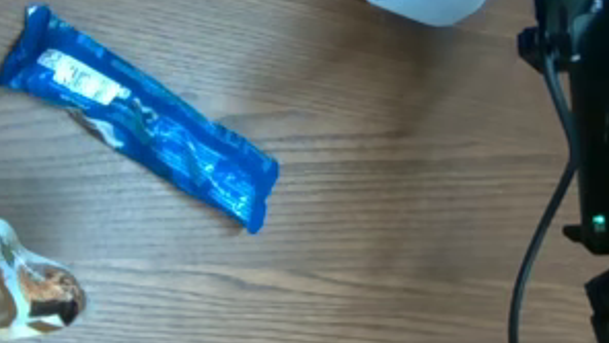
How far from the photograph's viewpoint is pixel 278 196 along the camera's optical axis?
0.50m

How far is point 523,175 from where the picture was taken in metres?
0.61

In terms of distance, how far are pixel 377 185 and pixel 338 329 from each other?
11.6 centimetres

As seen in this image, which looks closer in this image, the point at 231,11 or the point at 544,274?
the point at 231,11

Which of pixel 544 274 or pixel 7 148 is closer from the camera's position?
pixel 7 148

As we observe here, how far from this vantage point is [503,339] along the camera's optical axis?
1.940ft

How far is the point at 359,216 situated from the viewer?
53.0 cm

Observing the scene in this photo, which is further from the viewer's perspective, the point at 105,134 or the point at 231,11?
the point at 231,11

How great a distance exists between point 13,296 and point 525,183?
1.425 feet

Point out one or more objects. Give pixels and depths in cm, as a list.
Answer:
- bar (136, 142): 43.8 cm

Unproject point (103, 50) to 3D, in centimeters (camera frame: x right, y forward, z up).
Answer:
(-12.7, 42.8, 7.8)

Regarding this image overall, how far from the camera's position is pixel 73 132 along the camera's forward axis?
44.0 cm

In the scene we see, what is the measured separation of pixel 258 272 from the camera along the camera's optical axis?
493mm

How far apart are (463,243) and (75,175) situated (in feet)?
1.05

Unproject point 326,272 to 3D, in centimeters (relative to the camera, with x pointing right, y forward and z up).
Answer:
(1.7, 51.6, -7.7)

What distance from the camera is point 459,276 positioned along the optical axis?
571 mm

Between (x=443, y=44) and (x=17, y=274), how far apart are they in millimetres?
378

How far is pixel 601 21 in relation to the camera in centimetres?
32.9
